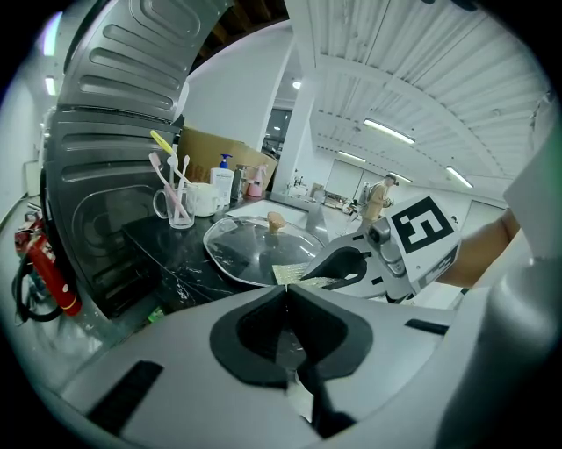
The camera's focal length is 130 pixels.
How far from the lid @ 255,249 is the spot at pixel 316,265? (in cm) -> 15
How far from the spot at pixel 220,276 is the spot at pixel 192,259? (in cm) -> 7
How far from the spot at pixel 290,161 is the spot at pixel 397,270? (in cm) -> 205
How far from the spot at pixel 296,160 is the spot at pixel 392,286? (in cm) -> 209
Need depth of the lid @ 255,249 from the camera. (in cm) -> 29
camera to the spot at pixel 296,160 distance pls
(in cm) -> 193
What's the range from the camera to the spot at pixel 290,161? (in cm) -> 192
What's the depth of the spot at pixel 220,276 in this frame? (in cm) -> 20
